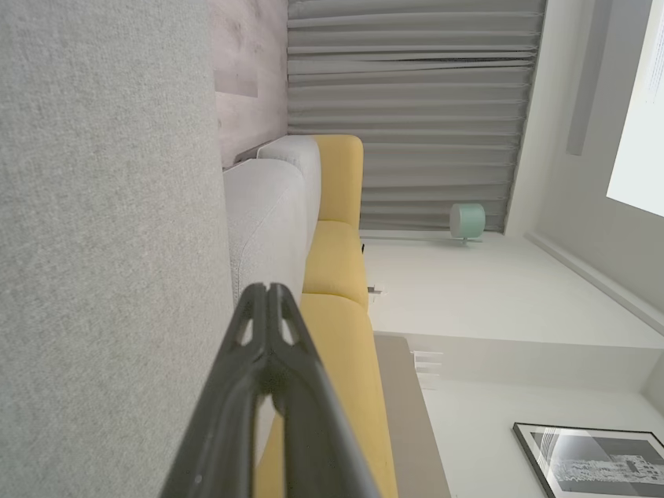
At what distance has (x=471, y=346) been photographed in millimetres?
2073

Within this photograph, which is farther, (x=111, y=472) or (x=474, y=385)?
(x=474, y=385)

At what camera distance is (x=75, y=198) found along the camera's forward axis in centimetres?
14.8

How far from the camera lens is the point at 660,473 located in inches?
63.98

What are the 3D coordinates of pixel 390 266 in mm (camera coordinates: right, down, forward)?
(419, 131, 2929)

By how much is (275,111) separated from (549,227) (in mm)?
2483

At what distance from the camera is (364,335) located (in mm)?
1513

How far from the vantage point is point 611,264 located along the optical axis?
2.814 metres

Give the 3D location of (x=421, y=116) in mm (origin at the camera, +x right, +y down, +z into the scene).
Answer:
(749, -1136, 3506)

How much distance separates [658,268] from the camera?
2.447 meters

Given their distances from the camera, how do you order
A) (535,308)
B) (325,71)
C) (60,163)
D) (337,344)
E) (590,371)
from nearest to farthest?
(60,163)
(337,344)
(590,371)
(535,308)
(325,71)

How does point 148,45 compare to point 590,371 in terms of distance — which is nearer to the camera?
point 148,45

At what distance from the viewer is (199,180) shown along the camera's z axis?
30.5cm

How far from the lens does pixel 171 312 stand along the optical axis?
0.243 meters

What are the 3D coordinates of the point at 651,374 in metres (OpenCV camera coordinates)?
(1.585, 0.629, 2.110)

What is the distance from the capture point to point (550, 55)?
10.864ft

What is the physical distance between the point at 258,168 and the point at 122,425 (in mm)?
1144

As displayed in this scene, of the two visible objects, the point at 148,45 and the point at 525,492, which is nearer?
the point at 148,45

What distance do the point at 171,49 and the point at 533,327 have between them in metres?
2.338

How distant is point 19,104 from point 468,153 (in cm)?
379.9

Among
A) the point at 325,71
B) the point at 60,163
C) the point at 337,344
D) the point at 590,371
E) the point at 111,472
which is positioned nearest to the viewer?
the point at 60,163

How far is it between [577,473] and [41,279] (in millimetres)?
2009

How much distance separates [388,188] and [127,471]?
3640 mm
